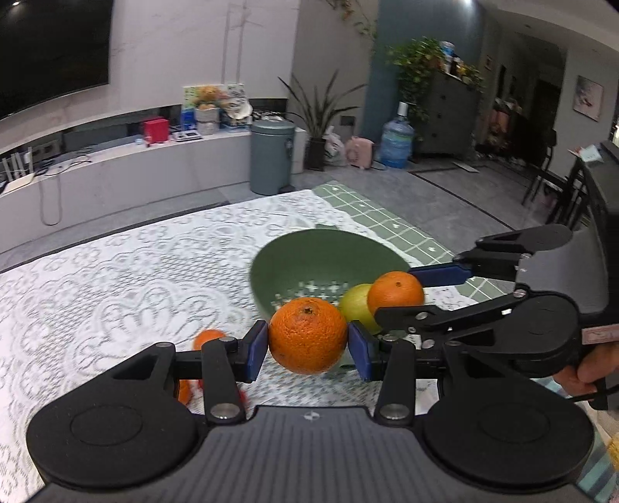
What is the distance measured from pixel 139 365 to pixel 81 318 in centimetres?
34.2

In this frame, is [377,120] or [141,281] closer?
[141,281]

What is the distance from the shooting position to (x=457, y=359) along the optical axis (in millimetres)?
83

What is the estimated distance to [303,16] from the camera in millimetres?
1468

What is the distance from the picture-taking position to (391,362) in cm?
8.8

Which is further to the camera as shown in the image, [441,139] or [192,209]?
[441,139]

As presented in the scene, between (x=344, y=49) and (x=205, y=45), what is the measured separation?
107.1 centimetres

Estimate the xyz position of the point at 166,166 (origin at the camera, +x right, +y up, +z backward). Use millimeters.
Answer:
(-773, 494, -1356)

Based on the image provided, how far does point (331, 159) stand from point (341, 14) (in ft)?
3.927

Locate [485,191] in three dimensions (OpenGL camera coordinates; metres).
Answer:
(1.629, 0.625, -2.291)

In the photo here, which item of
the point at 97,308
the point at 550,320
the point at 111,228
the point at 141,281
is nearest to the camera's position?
the point at 550,320

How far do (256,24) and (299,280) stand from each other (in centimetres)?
181.2

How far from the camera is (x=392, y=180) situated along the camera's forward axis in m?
2.059

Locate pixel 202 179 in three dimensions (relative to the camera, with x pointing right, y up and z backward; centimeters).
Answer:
(-62.0, 45.3, -152.7)

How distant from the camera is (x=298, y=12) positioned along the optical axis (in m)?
1.433

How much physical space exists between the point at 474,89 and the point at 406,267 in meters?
3.378

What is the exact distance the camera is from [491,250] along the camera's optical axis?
0.191 meters

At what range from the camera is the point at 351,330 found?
14.1 centimetres

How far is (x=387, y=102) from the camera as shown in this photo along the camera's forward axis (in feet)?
7.492

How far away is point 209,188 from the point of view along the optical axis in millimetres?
1584

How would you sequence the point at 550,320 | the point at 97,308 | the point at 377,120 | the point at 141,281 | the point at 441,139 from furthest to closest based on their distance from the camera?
the point at 441,139
the point at 377,120
the point at 141,281
the point at 97,308
the point at 550,320

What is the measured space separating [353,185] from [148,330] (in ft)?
5.686
